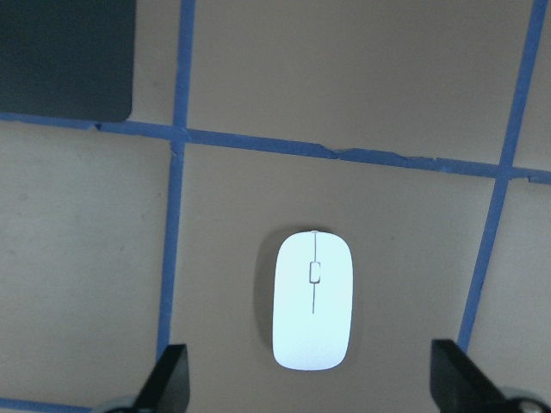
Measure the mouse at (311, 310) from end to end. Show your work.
Physical size: about 11.0 cm
Opposite edges: (309, 370), (316, 231)
Size in pixels = sqrt((316 - 309)^2 + (370 - 231)^2) = 139 px
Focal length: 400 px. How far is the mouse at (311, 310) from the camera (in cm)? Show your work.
Depth = focal length * physical size / size in pixels = 400 * 11.0 / 139 = 31.7 cm
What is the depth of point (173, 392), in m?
0.12
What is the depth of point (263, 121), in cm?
28.8
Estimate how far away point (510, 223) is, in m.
0.31
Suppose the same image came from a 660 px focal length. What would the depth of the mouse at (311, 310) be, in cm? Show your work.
Depth = focal length * physical size / size in pixels = 660 * 11.0 / 139 = 52.2 cm
